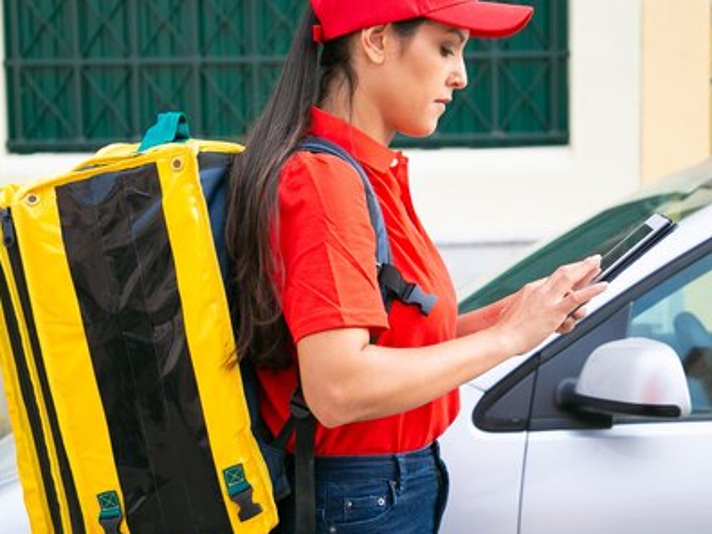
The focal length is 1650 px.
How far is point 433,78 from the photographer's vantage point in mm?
2465

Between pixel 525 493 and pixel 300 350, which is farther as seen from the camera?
pixel 525 493

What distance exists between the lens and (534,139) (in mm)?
7639

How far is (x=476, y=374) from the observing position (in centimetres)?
239

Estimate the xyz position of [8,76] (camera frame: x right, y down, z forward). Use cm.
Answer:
(-159, -87, 754)

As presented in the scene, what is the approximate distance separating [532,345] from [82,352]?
672 millimetres

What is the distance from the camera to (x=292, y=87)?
98.0 inches

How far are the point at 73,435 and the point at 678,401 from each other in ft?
3.85

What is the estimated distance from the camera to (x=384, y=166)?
252 cm

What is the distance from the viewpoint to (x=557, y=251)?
393cm

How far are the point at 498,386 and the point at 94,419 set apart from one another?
103 centimetres

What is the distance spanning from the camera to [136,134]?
302 inches

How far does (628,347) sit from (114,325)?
107cm

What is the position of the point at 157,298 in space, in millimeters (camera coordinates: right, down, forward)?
(-290, 46, 2416)

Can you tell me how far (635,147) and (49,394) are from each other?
5.40 metres

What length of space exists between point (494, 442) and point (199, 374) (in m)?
0.96

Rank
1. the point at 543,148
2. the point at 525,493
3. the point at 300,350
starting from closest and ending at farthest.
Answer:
the point at 300,350 < the point at 525,493 < the point at 543,148

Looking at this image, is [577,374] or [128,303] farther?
[577,374]

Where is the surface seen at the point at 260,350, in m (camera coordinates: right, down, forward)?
(-0.14, 0.12, 2.43)

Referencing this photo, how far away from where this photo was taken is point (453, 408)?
2.66 meters

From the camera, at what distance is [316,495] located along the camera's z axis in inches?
97.4

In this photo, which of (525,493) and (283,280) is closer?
(283,280)

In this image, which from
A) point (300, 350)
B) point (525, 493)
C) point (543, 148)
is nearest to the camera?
point (300, 350)
